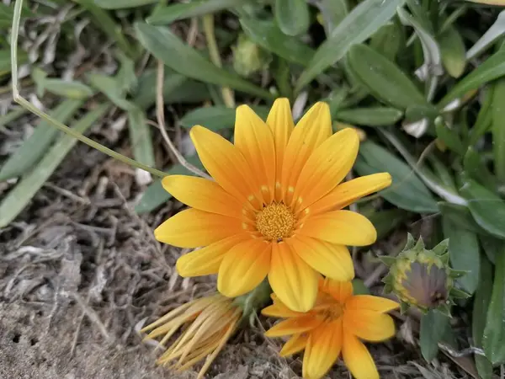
Input: How wide must the gripper open to fit around the yellow gazania flower at (x=273, y=205)? A rough figure will do. Reply in plain English.
Output: I'd say 7 cm.
Input: hey which is further back, the closed flower bud at (x=422, y=277) or the green leaf at (x=190, y=59)
Reply in plain English.
Output: The green leaf is the more distant one.
Input: What is the distance between the camera and the flower center disc at (x=275, y=221)? A rough figure will do. Reply in plain English.
Output: About 32 cm from the camera.
Input: Planning a pinch grasp on the closed flower bud at (x=422, y=277): how wide is it? A rough figure will do. Reply in plain English.
Output: 3 cm, roughly.
Input: What's the real length of the orange flower petal at (x=280, y=135), longest dimension? A rough figure will do. Reply in plain English.
Output: My estimate is 3 cm.
Input: Would you say the flower center disc at (x=275, y=221) is wider than 3.4 cm? Write 1 for yes and 0 for no.
Output: 0
